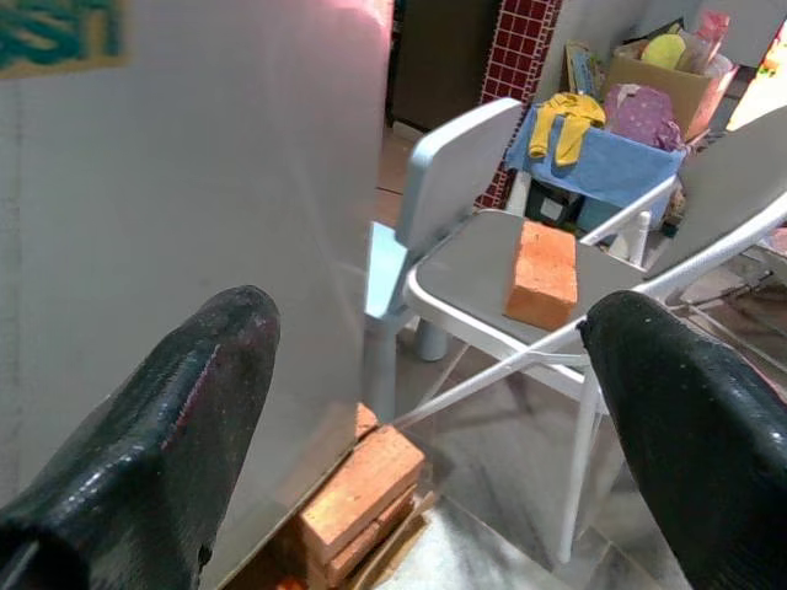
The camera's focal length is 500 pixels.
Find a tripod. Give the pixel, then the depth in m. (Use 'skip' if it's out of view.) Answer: skip
Find a white chair. Give the pixel, then the depth in m. (Use 'skip' if it's out of view.) Answer: (493, 263), 0.85m
At which pixel can you see a single orange brick, and how far away, in m? (Use 'skip' if it's out of view.) Answer: (542, 273), 0.76m
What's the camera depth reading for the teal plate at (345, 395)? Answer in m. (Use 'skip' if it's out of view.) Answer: skip
